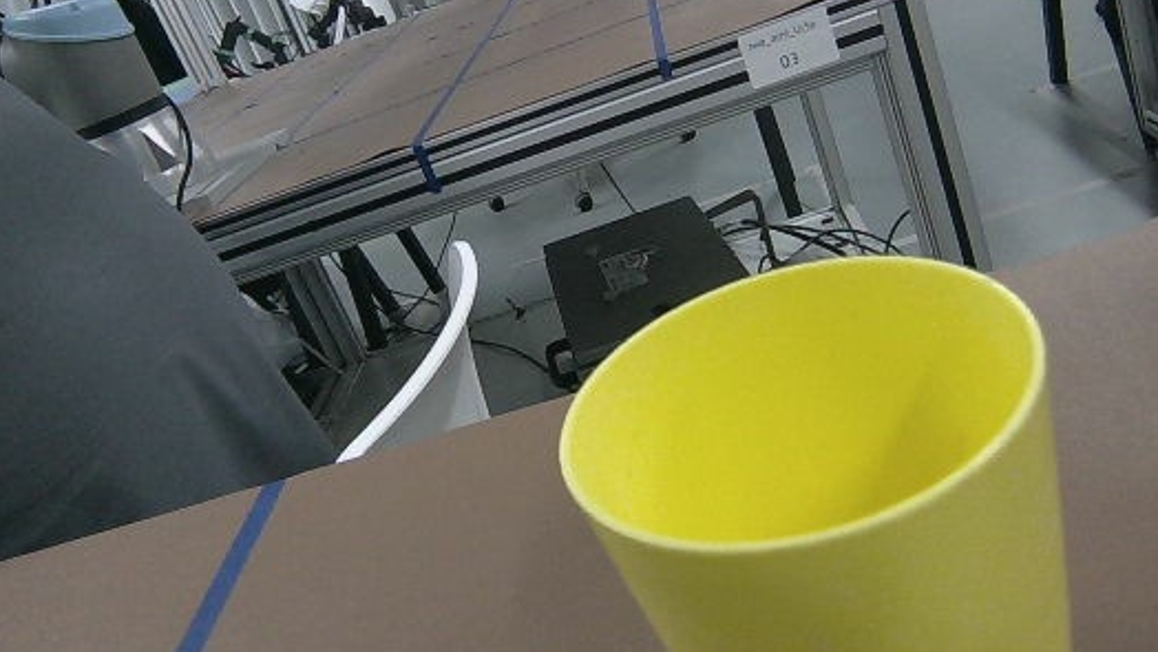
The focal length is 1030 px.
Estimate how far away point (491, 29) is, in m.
1.532
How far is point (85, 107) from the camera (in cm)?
111.7
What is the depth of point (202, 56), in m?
2.213
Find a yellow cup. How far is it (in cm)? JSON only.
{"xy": [809, 465], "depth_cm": 20.4}
